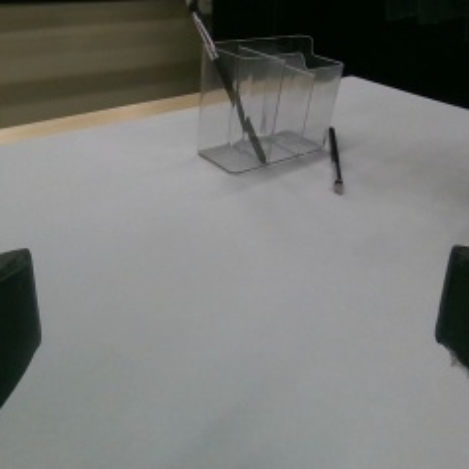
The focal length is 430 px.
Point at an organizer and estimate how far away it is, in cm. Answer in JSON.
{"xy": [286, 79], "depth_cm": 36.0}
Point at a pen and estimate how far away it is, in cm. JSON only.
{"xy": [332, 136], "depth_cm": 46.4}
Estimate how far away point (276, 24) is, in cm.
131.9
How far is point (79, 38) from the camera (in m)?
1.464
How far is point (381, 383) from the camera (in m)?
0.208
